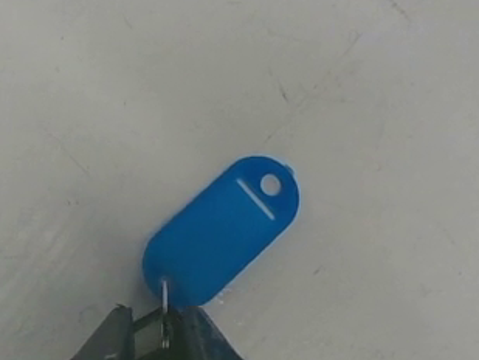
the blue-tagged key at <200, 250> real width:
0.8 in
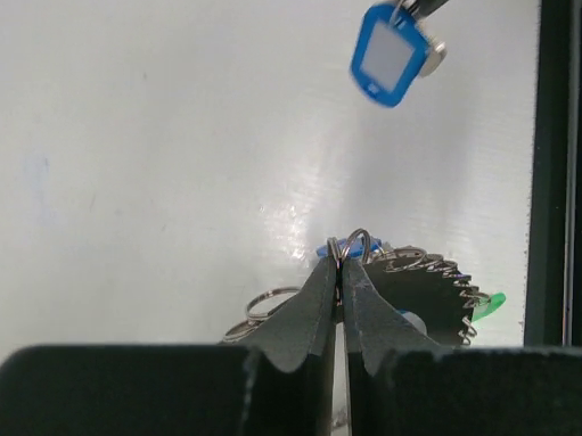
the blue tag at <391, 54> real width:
0.9 in
